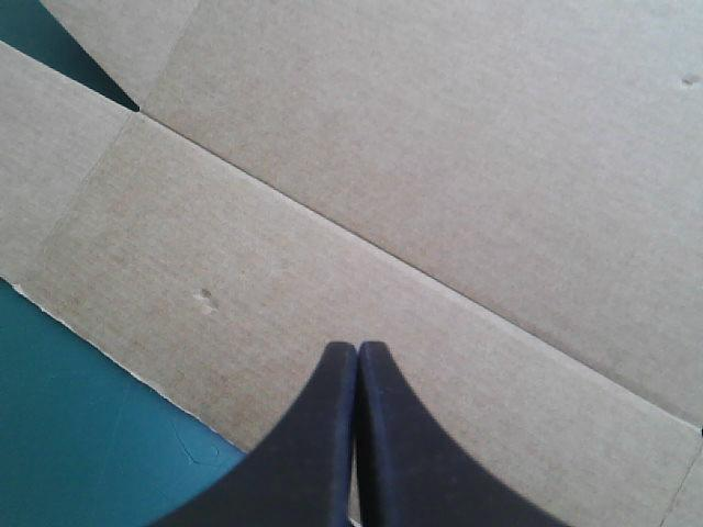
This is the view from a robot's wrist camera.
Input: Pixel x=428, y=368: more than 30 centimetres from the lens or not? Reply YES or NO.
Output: NO
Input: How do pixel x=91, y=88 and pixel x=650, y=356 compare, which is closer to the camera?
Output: pixel x=650, y=356
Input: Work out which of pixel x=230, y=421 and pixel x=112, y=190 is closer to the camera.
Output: Pixel x=230, y=421 sits closer.
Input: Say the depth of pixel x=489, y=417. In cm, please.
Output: It's 22.2 centimetres away.
